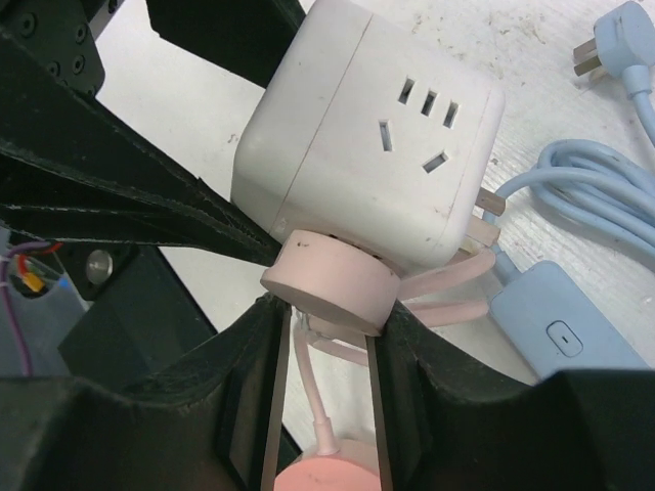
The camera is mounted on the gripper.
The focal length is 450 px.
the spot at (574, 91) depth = 26.0 cm
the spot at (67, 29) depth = 12.1 cm
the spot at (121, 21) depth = 42.7 cm
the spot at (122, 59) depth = 41.9 cm
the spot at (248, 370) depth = 9.1 cm
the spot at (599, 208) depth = 22.5 cm
